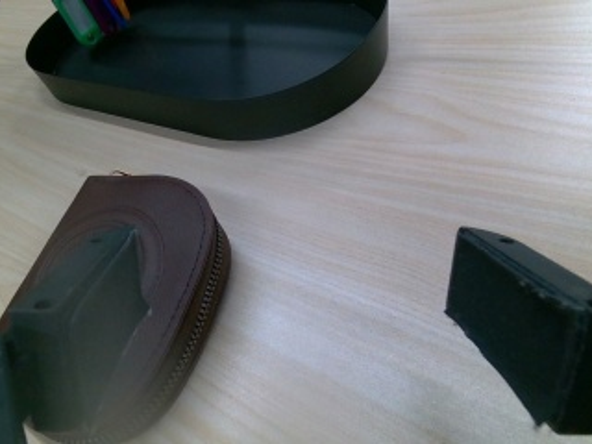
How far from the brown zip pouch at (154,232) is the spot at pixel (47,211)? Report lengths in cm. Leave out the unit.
11.5
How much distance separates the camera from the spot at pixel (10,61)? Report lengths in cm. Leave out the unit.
37.1
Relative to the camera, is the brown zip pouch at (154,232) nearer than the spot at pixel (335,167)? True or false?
True.
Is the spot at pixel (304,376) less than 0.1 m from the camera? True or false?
False.
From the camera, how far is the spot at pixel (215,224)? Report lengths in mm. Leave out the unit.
163
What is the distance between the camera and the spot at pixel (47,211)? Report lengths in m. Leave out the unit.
0.229
